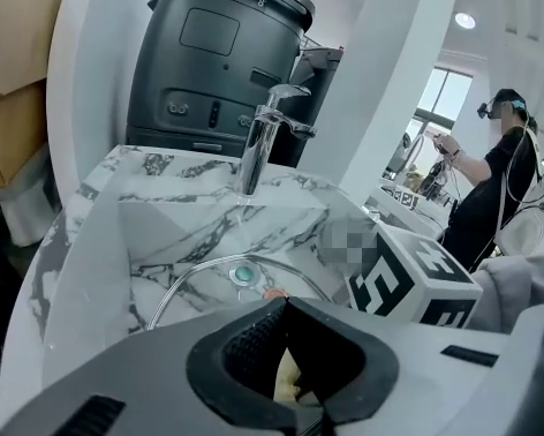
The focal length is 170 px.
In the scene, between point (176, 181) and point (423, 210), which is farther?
point (423, 210)

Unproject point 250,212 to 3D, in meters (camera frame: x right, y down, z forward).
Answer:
(-0.036, -0.009, 0.294)

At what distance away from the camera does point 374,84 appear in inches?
15.15

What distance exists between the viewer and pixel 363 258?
120mm

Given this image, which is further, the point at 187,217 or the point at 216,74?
the point at 216,74

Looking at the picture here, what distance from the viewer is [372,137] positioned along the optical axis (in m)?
0.446

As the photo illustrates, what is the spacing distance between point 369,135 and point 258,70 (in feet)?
1.401

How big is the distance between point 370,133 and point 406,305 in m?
0.515

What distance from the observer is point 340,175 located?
51.3 cm

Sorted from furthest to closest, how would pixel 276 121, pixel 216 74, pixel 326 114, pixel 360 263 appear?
pixel 326 114 → pixel 216 74 → pixel 276 121 → pixel 360 263

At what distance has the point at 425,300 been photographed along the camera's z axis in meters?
0.062

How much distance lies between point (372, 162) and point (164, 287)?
2.126 ft

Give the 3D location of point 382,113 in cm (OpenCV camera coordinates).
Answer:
(31.5, -30.3, 40.2)

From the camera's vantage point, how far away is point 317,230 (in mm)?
417

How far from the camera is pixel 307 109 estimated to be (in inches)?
32.72

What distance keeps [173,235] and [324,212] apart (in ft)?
1.002

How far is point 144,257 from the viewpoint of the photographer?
0.257 metres

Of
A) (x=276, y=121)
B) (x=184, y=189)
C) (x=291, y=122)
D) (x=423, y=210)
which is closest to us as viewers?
(x=291, y=122)

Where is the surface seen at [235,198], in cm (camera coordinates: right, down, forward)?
(-6.0, -3.1, 28.5)

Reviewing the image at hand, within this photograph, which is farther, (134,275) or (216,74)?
(216,74)

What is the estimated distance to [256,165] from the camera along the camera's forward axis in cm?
27.6

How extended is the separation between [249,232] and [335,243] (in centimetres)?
19.8

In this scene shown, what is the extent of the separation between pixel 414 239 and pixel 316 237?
1.080 feet
